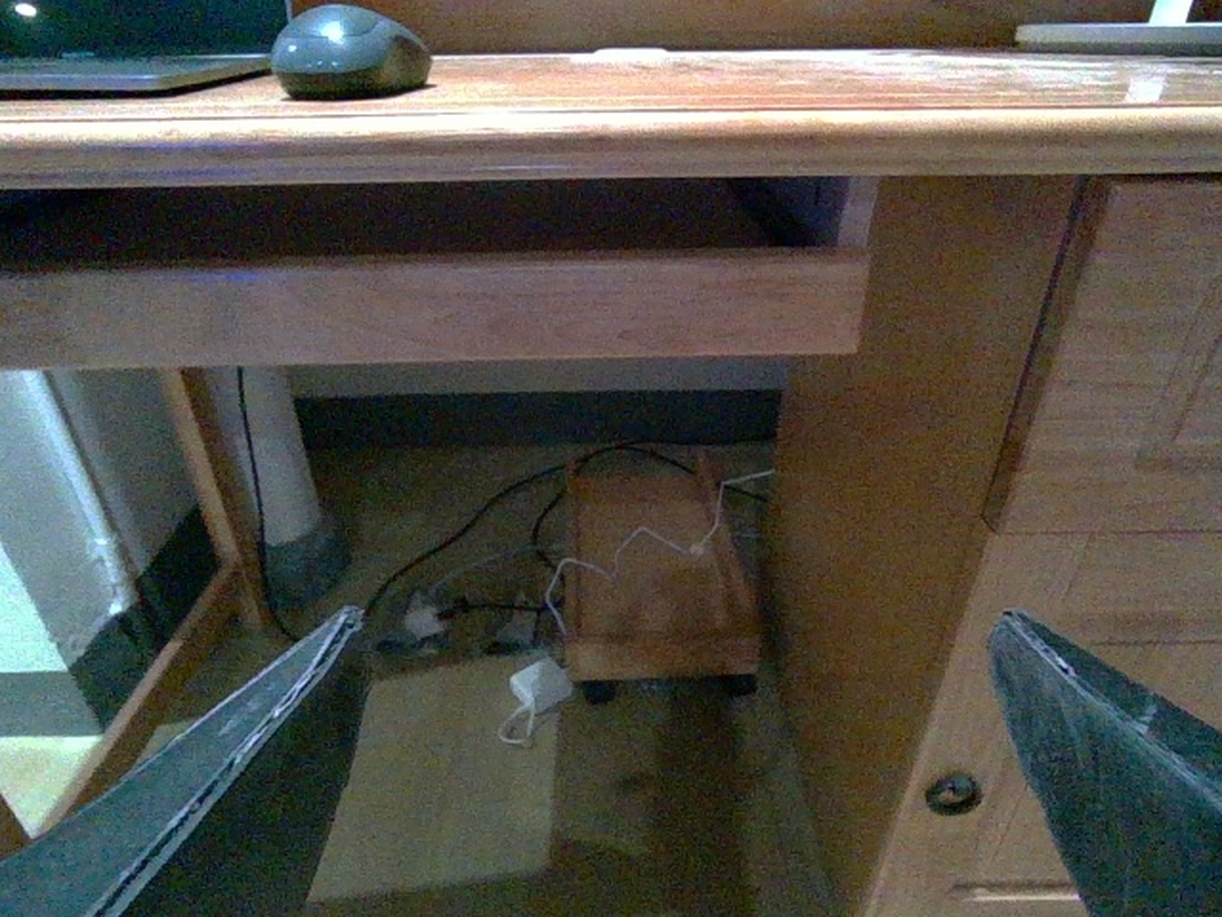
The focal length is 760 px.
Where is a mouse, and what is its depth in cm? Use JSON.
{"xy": [348, 50], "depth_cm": 35.8}
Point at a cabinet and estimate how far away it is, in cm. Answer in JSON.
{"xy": [993, 537], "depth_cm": 43.6}
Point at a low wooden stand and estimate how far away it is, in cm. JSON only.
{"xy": [659, 583], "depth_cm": 107.3}
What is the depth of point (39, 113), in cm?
34.3
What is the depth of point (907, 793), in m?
0.565
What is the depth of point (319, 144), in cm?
31.2
